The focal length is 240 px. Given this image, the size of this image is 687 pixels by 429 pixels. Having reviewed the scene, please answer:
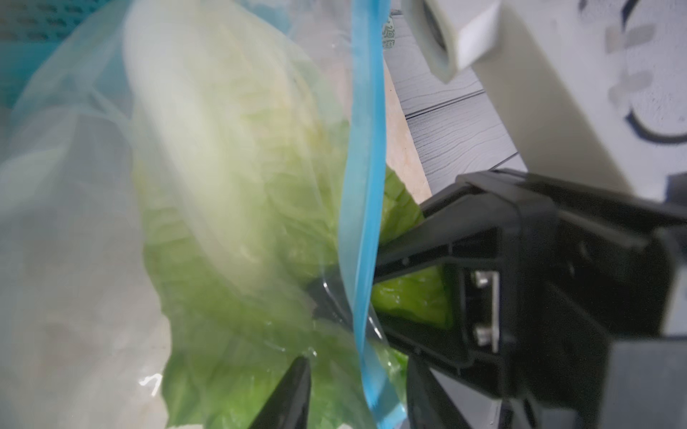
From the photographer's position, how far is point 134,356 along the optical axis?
18.8 cm

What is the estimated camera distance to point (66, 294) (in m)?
0.167

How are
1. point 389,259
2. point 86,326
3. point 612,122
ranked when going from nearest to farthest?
point 612,122, point 389,259, point 86,326

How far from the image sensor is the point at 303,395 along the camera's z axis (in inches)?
3.07

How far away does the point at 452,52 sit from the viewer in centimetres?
7.3

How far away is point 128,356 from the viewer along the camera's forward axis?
0.186 metres

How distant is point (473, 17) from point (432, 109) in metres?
0.545

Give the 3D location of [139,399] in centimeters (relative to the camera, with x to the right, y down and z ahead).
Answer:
(-16.6, 12.5, 18.7)

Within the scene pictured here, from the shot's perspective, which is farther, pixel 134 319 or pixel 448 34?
pixel 134 319

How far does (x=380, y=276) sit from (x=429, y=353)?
3.0cm

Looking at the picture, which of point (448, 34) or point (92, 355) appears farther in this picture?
point (92, 355)

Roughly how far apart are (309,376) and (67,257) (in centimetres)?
20.4

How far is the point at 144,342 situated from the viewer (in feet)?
0.634

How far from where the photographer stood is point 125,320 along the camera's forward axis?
187mm

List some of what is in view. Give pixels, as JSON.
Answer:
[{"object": "clear zipper bag", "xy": [73, 186]}]

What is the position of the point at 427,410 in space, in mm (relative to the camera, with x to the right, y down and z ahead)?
(21, 48, 68)

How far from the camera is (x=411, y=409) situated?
8.4 cm

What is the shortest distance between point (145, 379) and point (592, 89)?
0.296 meters
